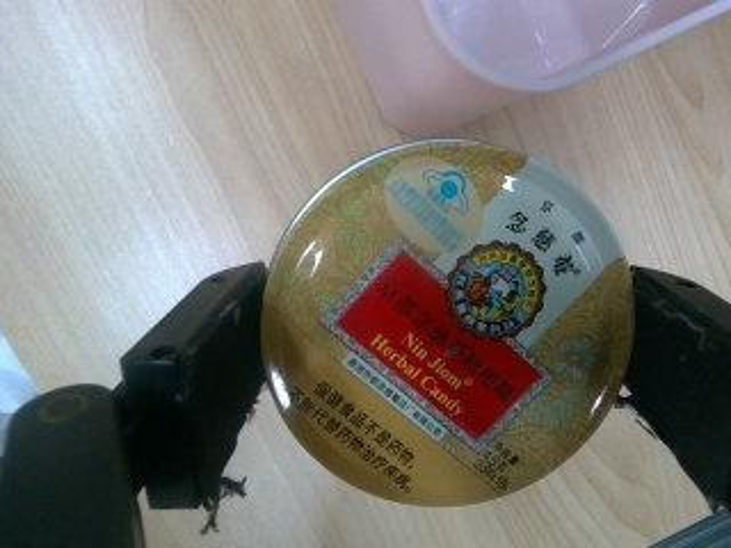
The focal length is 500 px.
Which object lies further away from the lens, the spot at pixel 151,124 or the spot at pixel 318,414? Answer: the spot at pixel 151,124
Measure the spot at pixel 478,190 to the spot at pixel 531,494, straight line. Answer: 241 millimetres
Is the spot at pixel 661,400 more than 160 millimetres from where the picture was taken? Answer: no
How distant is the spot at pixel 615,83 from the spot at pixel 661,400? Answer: 206 millimetres
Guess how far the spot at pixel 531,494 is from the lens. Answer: 267 millimetres
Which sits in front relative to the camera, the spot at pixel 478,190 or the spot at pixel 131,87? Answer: the spot at pixel 478,190
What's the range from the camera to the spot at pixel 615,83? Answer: 236 millimetres
